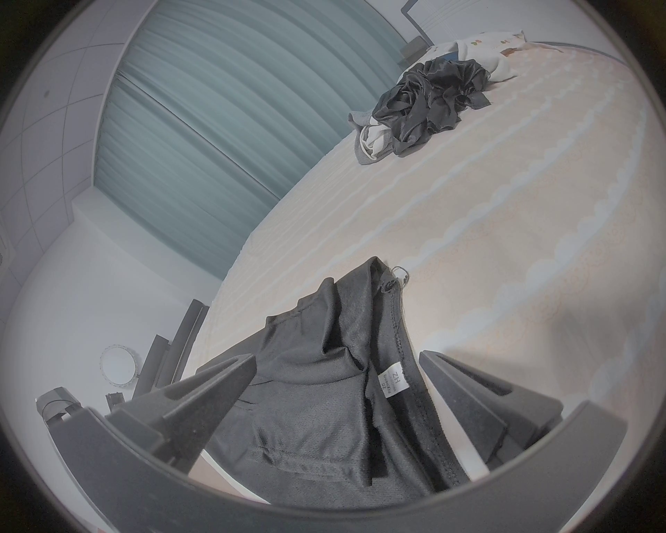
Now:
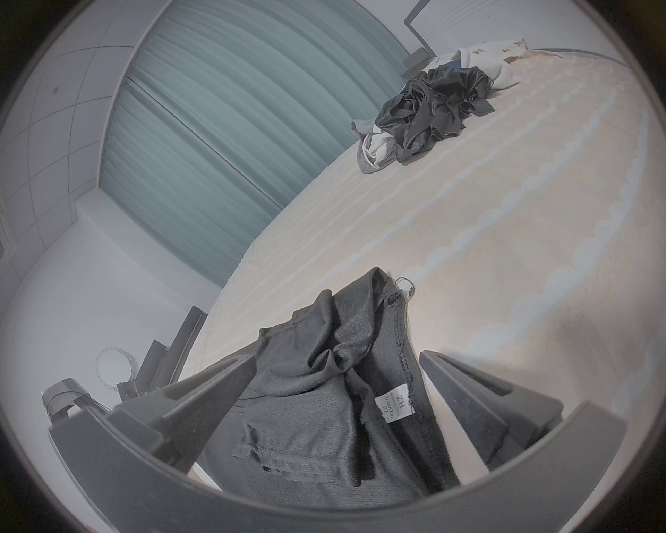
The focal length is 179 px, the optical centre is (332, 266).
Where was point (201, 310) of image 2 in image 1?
[202, 303]
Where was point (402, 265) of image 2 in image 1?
[398, 255]
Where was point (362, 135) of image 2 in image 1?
[359, 127]
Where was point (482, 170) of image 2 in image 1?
[475, 165]
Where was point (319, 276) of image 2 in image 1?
[321, 265]
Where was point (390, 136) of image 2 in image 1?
[387, 129]
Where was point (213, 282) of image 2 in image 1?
[212, 274]
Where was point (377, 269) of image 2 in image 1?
[375, 258]
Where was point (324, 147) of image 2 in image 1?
[322, 137]
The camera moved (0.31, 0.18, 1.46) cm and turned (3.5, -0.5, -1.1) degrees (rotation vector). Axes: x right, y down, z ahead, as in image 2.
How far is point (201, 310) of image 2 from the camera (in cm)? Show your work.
Same point in image 1: (202, 303)
Lens distortion: too large to triangulate
Depth ≈ 204.1 cm
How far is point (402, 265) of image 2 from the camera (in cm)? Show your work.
Same point in image 1: (398, 255)
Lens distortion: small
With the camera's turn undone = (398, 255) rotated by (-3.5, 0.5, 1.1) degrees = (400, 267)
Disparity in x = 400 - 402 = -2 px, too small to triangulate
Depth ≈ 16.2 cm
